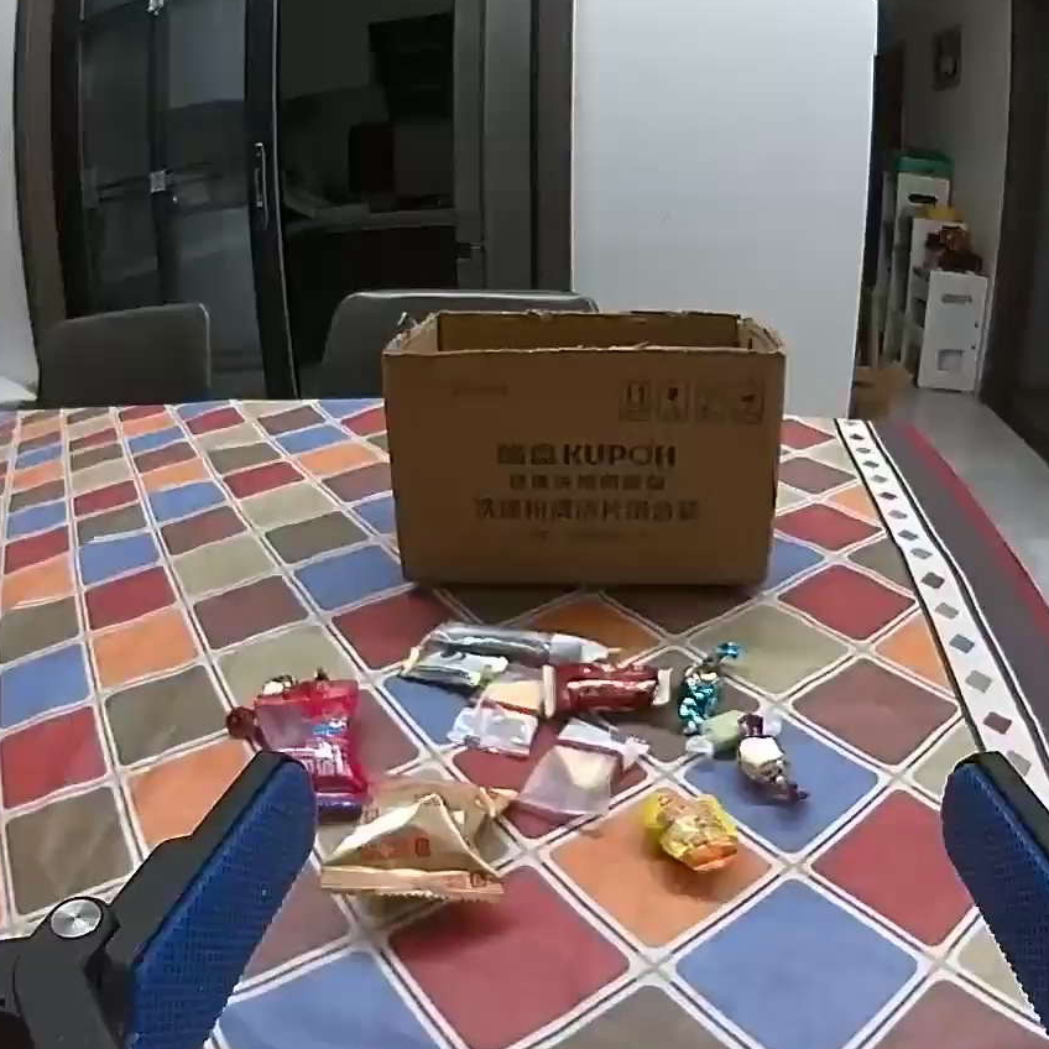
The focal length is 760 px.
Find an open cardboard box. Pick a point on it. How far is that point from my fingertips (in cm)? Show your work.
Where the fingertips would meet: pixel (637, 738), depth ≈ 12.9 cm
Open cardboard box: pixel (580, 469), depth ≈ 43.9 cm
Forward = object depth - fingertip depth = 43.9 - 12.9 = 31.0 cm
Right of the fingertips ≈ -3.0 cm
Down from the fingertips ≈ -7.1 cm
Total distance = sqrt(forward^2 + right^2 + down^2) = sqrt(31.0^2 + (-3.0)^2 + (-7.1)^2) = 31.9 cm
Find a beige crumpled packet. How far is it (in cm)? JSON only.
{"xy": [413, 840], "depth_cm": 25.8}
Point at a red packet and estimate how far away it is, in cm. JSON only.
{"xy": [308, 729], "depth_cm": 32.6}
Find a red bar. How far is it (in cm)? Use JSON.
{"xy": [605, 688], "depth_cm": 37.0}
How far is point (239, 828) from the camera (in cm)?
8.4
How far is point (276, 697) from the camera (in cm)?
34.8
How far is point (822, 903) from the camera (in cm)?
27.0
